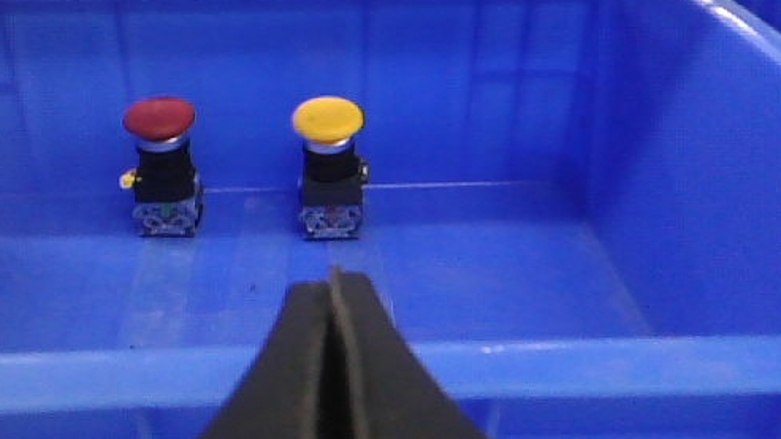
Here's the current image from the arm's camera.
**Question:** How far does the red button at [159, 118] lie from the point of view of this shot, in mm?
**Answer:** 407 millimeters from the camera.

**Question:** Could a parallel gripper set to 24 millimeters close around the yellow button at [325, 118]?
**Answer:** nope

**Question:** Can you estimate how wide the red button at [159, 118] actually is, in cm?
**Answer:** It measures about 3.6 centimeters.

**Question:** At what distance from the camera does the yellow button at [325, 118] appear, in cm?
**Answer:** 40.3 centimeters, roughly.

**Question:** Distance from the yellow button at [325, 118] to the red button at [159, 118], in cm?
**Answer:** About 8.7 centimeters, straight-line.

